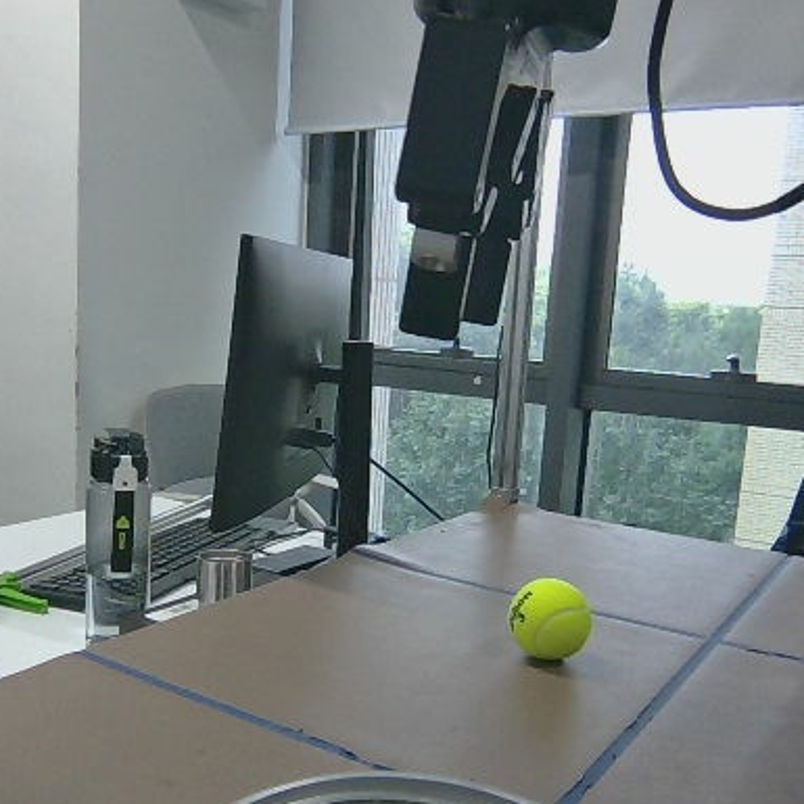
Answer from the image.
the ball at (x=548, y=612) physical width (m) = 0.065
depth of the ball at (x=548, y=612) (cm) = 78.8
